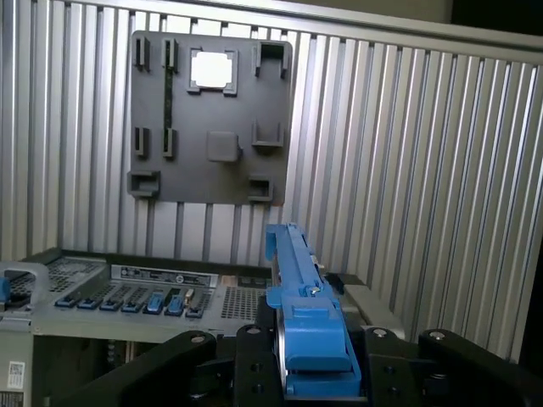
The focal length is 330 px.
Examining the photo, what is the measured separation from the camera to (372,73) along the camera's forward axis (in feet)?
1.492

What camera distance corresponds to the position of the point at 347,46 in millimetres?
448

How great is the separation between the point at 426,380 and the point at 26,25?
55.7 cm

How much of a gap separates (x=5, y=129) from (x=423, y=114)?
0.565 m

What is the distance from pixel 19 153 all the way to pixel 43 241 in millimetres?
121

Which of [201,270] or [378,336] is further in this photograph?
[201,270]

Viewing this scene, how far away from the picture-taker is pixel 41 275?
12.53 inches

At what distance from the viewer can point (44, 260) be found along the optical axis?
41.2 centimetres

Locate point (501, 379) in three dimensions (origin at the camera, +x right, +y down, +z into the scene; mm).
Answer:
(56, 42, 80)

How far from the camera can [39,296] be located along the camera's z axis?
0.312 meters

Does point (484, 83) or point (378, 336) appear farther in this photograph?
point (484, 83)

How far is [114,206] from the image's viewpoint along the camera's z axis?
1.483ft

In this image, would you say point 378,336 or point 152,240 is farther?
point 152,240

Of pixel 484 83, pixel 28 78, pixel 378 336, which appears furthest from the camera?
pixel 484 83

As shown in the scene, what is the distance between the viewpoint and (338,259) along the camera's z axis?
0.480m

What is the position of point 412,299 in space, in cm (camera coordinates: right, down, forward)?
(20.9, 14.2, 49.5)

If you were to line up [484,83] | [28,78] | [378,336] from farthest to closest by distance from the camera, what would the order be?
[484,83] > [28,78] > [378,336]

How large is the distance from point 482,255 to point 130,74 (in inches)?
22.19

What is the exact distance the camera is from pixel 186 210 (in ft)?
1.504

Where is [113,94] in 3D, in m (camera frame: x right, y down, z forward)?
(-0.211, -0.146, 0.435)

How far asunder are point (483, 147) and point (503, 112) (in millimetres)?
58

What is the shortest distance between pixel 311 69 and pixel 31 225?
436 millimetres

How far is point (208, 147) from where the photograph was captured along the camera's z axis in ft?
1.017
